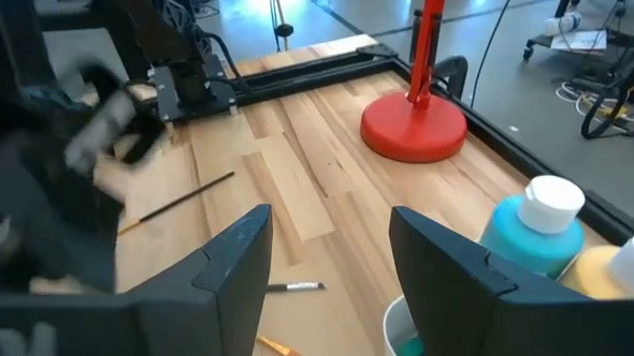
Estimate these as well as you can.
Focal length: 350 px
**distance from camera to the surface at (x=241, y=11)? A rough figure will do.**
The camera is 351 centimeters from the surface at (x=241, y=11).

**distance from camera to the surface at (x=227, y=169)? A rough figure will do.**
The camera is 47 centimeters from the surface at (x=227, y=169).

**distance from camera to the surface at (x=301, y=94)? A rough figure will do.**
The camera is 61 centimeters from the surface at (x=301, y=94).

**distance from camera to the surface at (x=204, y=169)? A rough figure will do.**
The camera is 48 centimeters from the surface at (x=204, y=169).

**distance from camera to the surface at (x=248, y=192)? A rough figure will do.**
The camera is 44 centimeters from the surface at (x=248, y=192).

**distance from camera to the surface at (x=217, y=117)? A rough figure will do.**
The camera is 57 centimeters from the surface at (x=217, y=117).

